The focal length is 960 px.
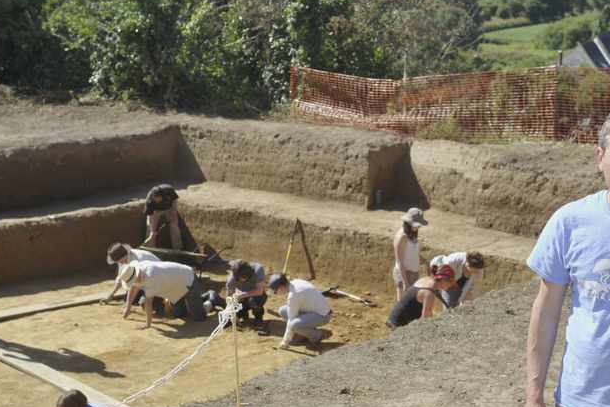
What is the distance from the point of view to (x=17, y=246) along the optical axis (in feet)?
44.9

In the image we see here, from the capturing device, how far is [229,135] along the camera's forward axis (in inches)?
632

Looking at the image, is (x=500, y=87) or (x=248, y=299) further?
(x=500, y=87)

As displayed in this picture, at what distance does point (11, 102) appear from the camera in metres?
19.1

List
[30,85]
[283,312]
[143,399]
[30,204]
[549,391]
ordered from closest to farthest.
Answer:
[549,391]
[143,399]
[283,312]
[30,204]
[30,85]

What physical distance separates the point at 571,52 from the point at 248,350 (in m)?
25.4

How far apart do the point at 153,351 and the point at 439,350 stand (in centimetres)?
468

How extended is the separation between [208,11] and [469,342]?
12728 millimetres

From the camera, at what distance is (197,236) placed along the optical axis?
15.1 m

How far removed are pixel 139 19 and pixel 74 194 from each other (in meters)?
4.15

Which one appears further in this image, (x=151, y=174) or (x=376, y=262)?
(x=151, y=174)

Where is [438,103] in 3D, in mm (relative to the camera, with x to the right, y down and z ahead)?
(2221, -1665, 15931)

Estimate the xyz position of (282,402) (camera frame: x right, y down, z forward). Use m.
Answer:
(-0.15, 1.34, 6.54)

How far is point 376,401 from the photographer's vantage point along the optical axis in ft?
21.2

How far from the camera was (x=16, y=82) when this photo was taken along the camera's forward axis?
20552 mm

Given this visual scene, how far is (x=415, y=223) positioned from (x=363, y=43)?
871 centimetres

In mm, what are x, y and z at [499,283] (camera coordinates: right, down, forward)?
(2480, 1021, 12197)

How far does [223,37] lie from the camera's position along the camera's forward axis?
64.2ft

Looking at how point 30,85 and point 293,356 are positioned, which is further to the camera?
point 30,85

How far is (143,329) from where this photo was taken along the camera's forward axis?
39.0ft

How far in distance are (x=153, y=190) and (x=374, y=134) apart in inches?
138

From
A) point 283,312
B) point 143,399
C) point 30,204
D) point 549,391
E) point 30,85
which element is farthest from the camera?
point 30,85

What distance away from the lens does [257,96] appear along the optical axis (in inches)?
762
